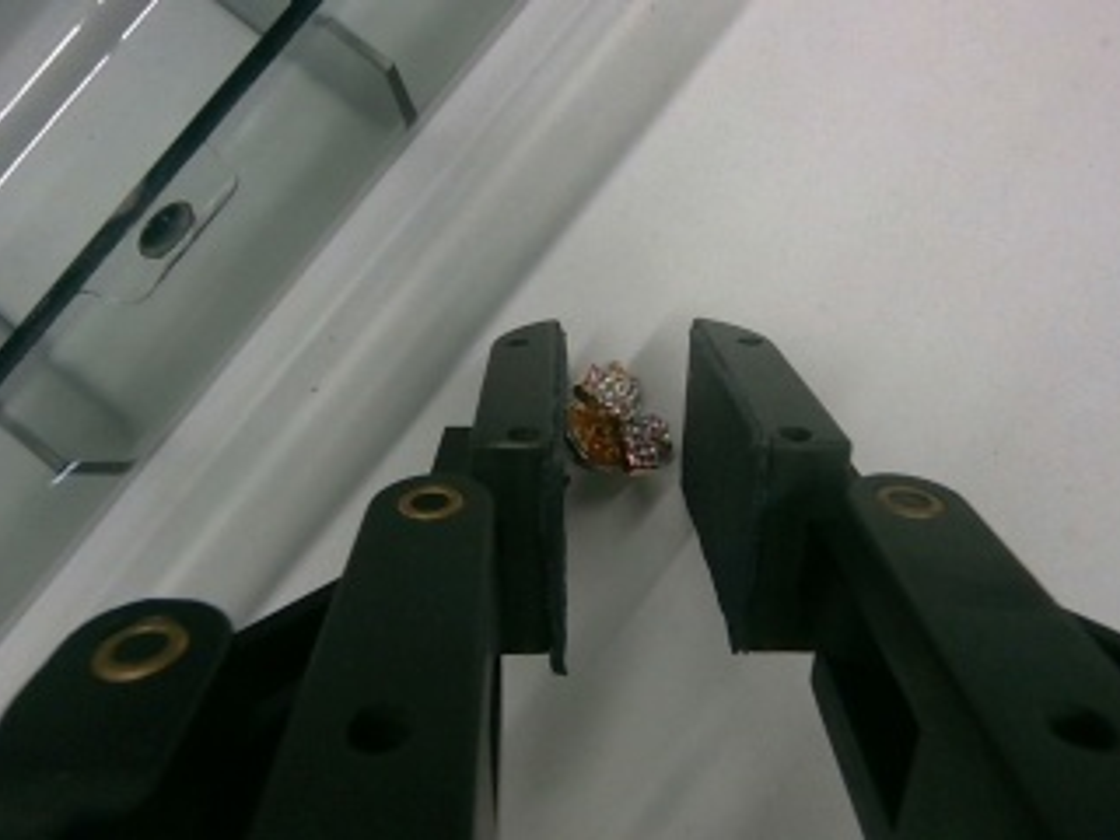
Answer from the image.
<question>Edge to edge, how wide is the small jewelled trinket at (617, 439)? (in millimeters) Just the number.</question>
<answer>11</answer>
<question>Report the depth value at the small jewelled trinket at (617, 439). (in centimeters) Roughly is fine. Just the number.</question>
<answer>10</answer>
